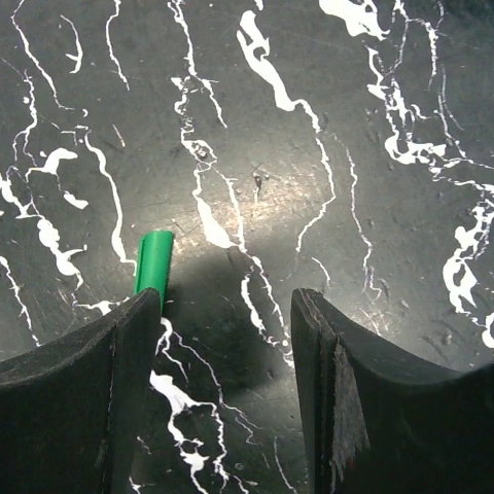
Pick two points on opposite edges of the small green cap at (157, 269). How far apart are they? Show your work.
Real span ≈ 1.5 cm
Edges: (136, 267), (169, 271)
Span in pixels = √((169 − 136)² + (271 − 267)²) = 33 px
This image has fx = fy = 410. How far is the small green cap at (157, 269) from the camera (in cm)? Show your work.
Depth = focal length × real span / span in pixels = 410 × 1.5 / 33 = 18.6 cm
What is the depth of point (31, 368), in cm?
7.2
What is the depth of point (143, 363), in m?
0.12
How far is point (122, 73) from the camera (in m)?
0.19
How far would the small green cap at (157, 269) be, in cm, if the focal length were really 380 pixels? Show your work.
Depth = focal length × real span / span in pixels = 380 × 1.5 / 33 = 17.3 cm
